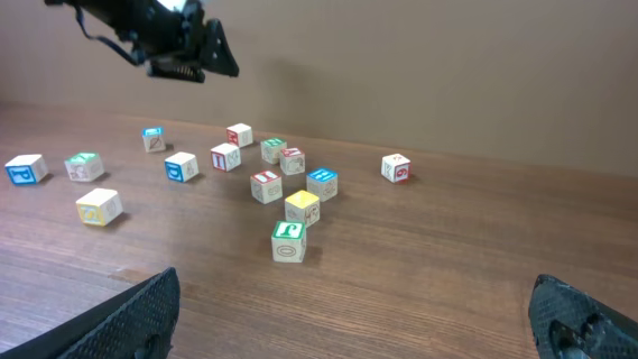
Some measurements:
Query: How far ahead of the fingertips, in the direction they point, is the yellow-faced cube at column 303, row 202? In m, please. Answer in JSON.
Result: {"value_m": 0.285}
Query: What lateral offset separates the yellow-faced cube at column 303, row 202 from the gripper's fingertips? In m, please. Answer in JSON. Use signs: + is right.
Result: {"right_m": -0.061}
